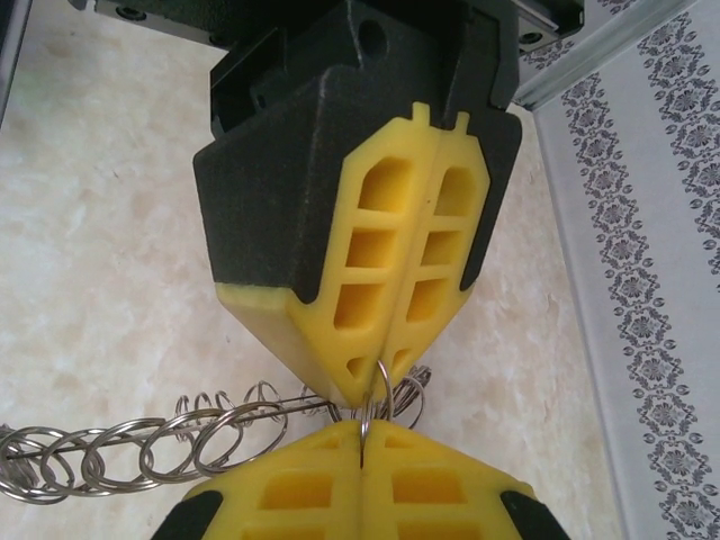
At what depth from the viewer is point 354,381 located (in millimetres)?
92

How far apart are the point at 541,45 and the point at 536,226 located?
0.610 metres

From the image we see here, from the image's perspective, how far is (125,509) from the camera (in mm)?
294

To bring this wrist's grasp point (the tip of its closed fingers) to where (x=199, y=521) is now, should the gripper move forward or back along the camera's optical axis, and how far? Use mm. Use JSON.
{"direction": "back", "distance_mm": 36}

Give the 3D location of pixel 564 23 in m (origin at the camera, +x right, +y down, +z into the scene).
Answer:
(0.051, -0.063, 0.109)

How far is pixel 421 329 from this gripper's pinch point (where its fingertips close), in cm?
2.7

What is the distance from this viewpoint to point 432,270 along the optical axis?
94 millimetres

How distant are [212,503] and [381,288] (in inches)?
1.82

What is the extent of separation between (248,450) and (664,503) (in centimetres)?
56.7

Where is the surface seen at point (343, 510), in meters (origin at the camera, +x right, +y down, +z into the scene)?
(-0.002, 0.032, 0.059)

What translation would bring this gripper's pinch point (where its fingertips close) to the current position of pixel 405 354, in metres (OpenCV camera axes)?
(0.010, -0.017, 0.007)

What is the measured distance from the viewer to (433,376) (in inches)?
18.80

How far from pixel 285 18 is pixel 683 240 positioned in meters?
0.697

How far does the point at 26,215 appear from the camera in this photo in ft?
1.024

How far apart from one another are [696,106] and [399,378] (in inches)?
28.99

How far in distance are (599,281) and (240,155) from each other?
0.728 metres

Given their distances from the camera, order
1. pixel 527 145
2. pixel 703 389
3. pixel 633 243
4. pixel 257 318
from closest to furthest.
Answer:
pixel 257 318, pixel 703 389, pixel 633 243, pixel 527 145

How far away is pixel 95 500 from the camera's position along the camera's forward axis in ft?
0.938

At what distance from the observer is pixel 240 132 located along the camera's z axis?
0.085 meters

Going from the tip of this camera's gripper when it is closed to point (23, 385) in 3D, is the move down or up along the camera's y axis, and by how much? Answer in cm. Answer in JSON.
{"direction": "down", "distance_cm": 3.6}

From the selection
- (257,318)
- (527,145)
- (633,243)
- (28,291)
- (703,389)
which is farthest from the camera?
(527,145)

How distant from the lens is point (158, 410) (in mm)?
322

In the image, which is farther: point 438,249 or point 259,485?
point 438,249

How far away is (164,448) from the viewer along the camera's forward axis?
1.041ft

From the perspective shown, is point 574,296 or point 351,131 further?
point 574,296

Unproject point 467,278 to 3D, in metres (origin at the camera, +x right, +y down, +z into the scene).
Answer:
(0.025, 0.001, 0.103)

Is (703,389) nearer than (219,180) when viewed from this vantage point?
No
